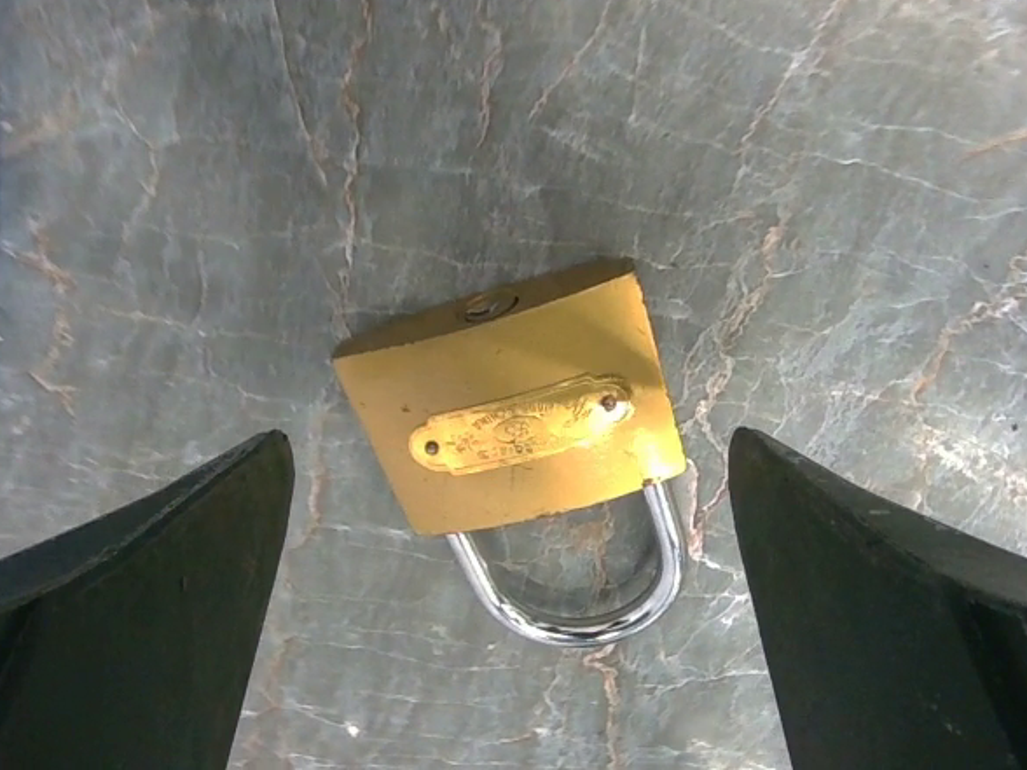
I'm curious how wide the brass padlock at 507,393 is. Give it in metres. Answer in a sentence.
I'd say 0.064 meters.

i need the depth for the brass padlock at 507,393
Give it in metres. Tell me briefly.
Around 0.157 meters.

